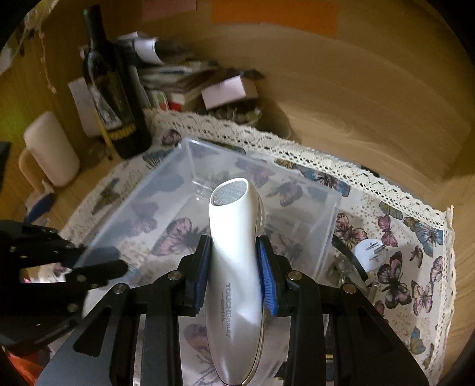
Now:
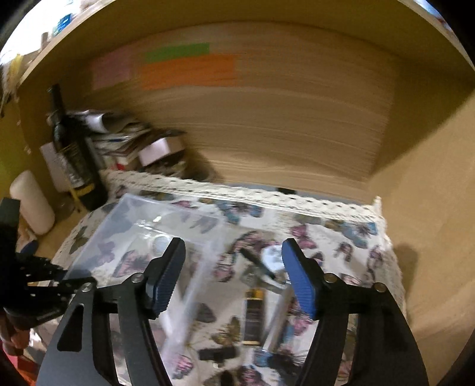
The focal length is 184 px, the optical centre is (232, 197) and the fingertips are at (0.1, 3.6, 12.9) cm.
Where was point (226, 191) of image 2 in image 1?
[311, 157]
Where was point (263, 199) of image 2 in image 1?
[352, 177]
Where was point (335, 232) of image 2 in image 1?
[411, 231]
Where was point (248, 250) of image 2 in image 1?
[338, 237]
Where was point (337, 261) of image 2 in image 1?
[412, 266]
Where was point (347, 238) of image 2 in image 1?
[419, 242]
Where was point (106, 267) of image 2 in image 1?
[142, 239]
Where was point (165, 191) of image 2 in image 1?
[233, 143]
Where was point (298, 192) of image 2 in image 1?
[381, 176]
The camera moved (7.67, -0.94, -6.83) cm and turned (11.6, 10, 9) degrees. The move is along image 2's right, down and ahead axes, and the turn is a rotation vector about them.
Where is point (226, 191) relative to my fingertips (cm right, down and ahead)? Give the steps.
Same point in image 1: (311, 157)
Lens distortion: too large to triangulate
Depth by eye: about 34.0 cm
Right of the camera = (x - centre x) * depth / focal length = (226 - 232) * 34.0 / 184 = -1.1 cm
Down from the camera = (y - centre y) * depth / focal length = (191 - 197) * 34.0 / 184 = -1.1 cm
From the fingertips = (right, down, depth) - fingertips = (-1.1, -1.1, 34.0) - (0.1, 3.6, 12.9) = (-1.2, -4.7, 21.1) cm
Between the fingers? no
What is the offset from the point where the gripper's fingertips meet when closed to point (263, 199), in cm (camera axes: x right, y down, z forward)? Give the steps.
Same point in image 1: (352, 177)
Lens distortion: too large to triangulate
Depth by eye: about 33.2 cm
Right of the camera = (x - centre x) * depth / focal length = (263 - 232) * 33.2 / 184 = 5.6 cm
Down from the camera = (y - centre y) * depth / focal length = (199 - 197) * 33.2 / 184 = 0.4 cm
From the fingertips = (right, down, depth) - fingertips = (5.6, 0.4, 33.2) - (0.1, 3.6, 12.9) = (5.5, -3.2, 20.3) cm
Between the fingers? no
